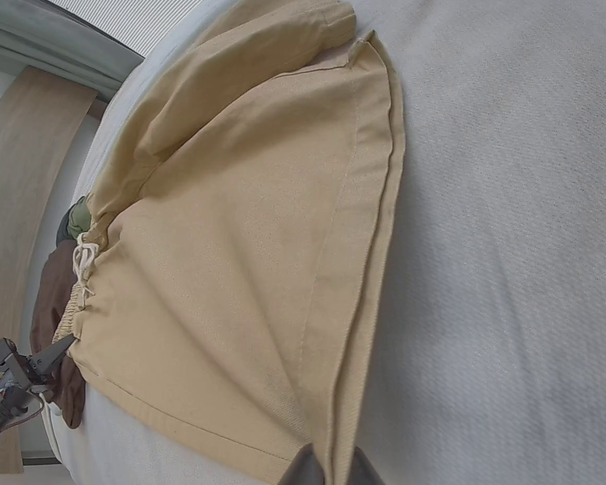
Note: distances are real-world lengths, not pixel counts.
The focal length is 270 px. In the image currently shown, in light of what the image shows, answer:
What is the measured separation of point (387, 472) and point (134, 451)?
252mm

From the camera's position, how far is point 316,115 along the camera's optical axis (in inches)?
5.98

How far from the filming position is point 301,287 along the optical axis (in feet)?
0.400

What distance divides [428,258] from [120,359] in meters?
0.267

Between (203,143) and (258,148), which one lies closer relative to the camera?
(258,148)

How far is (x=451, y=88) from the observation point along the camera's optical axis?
4.63 inches

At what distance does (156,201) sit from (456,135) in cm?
24.6

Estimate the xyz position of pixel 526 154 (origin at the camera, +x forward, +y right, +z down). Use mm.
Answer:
(88, 87, -40)

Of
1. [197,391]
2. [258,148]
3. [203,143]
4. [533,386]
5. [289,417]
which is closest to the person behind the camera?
[533,386]

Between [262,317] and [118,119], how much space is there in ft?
2.803

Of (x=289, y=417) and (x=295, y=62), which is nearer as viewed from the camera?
(x=289, y=417)

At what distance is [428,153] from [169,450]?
25.6cm

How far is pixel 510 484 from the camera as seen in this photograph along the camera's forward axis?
0.051 m

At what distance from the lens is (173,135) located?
22.4 cm

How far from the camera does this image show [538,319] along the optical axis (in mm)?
68

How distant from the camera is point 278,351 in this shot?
12.1cm

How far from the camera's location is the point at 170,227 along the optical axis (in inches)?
8.31

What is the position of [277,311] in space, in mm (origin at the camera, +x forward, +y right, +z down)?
(127, -12, 32)

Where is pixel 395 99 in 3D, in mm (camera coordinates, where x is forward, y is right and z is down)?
(130, 44, -74)

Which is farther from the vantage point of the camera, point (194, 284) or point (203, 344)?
point (194, 284)

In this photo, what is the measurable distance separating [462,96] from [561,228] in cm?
7.8

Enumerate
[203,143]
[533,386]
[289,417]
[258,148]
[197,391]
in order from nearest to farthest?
[533,386]
[289,417]
[197,391]
[258,148]
[203,143]

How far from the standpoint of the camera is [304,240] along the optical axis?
0.131m
